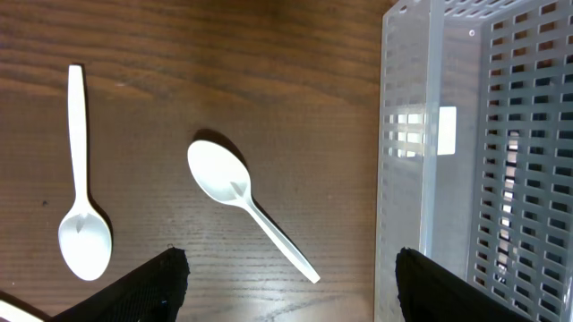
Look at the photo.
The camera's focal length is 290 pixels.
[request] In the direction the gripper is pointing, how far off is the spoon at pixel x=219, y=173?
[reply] 138mm
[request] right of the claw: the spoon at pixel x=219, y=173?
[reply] no
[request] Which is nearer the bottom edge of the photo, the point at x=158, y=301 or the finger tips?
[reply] the point at x=158, y=301
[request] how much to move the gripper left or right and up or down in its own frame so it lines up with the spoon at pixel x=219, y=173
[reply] left: 56mm / down: 41mm
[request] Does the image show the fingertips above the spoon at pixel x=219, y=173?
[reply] no
